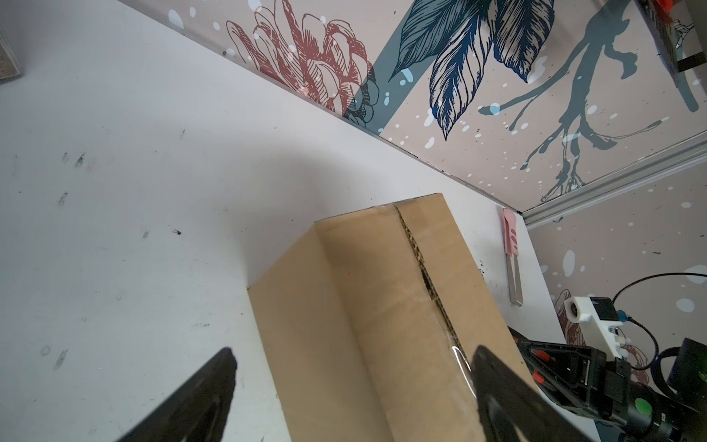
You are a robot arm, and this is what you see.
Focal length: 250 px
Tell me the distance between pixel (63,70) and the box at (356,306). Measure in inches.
14.1 in
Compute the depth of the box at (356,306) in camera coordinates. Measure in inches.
5.1 in
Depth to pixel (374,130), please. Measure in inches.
20.5 in
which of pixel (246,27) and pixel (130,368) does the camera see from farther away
Pixel (246,27)
